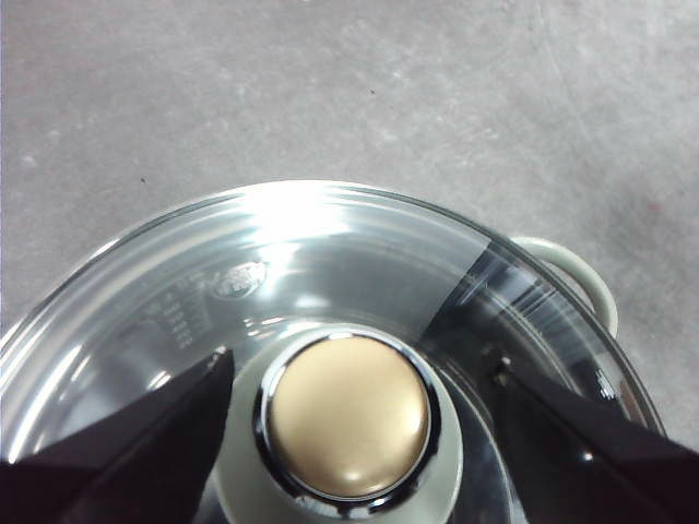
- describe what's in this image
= A close-up of a clear glass lid with a round knob that has a shiny tan top and a silver ring, with a pale loop handle sticking out at the right and dark gripper fingers at the bottom edge.
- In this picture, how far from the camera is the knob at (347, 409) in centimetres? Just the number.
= 12.0
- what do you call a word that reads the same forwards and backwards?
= It's called a palindrome.
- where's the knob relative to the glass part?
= The knob sits on top of the clear glass, at its middle.
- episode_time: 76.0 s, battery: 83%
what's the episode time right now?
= The episode time is 76.0 s.
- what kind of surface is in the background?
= It's a mottled grey surface with a few small dark specks.
